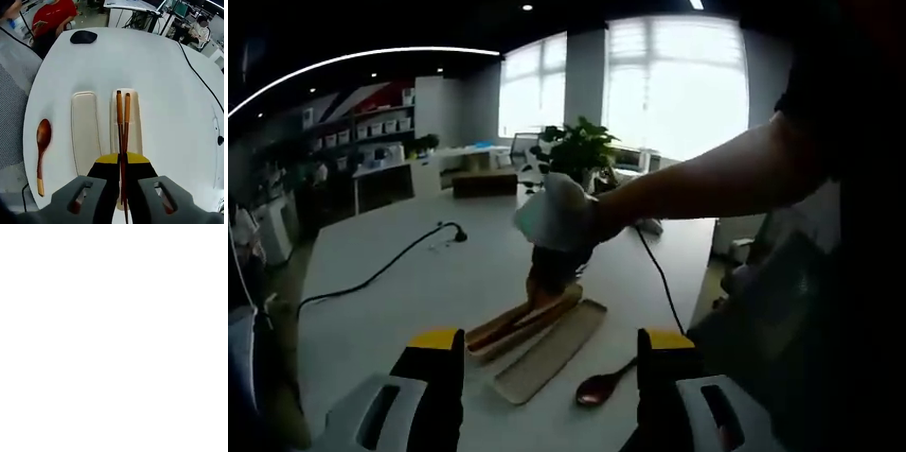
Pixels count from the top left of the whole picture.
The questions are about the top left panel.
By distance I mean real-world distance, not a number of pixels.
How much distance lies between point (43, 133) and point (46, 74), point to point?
Around 163 mm
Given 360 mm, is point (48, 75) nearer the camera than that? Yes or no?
Yes
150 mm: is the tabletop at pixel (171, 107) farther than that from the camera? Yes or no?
Yes
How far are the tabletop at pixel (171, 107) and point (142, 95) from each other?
Around 82 mm
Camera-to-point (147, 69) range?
Around 243 mm
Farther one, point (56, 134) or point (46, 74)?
Point (46, 74)
